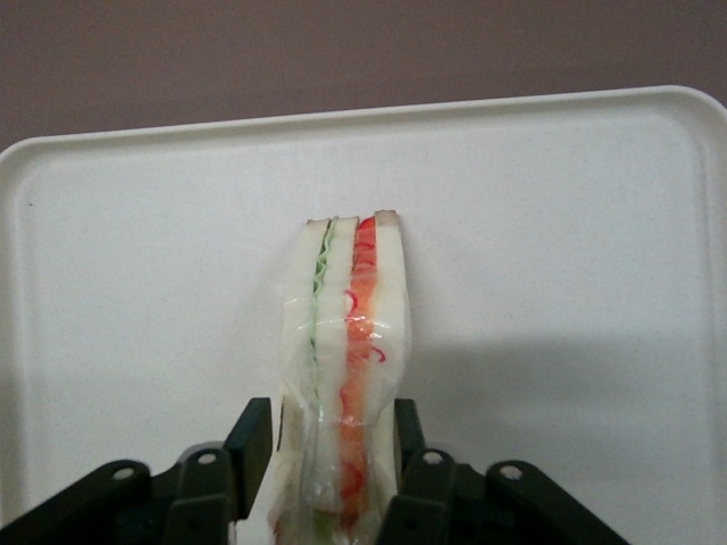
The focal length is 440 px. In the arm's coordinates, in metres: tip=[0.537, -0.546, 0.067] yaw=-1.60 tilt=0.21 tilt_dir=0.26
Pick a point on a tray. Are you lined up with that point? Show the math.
Tray: pixel (563, 218)
Spot straight below the gripper: (334, 419)
Error right in the image ≈ 0.109 m
Error up in the image ≈ 0.082 m
Image right, in the arm's axes = (cos(yaw), sin(yaw)) = (cos(-1.60), sin(-1.60)) = (-0.029, -1.000)
Image up, in the arm's axes = (-sin(yaw), cos(yaw)) = (1.000, -0.029)
Move = error right × image right + error up × image up = 0.109 × (-0.029, -1.000) + 0.082 × (1.000, -0.029) = (0.079, -0.111) m
Goal = tip + move = (0.537, -0.546) + (0.079, -0.111) = (0.616, -0.657) m
Length of the move = √(0.079² + (-0.111)²) = 0.136 m
Lined up (within 0.02 m)? 0.136 ≥ 0.02, so no
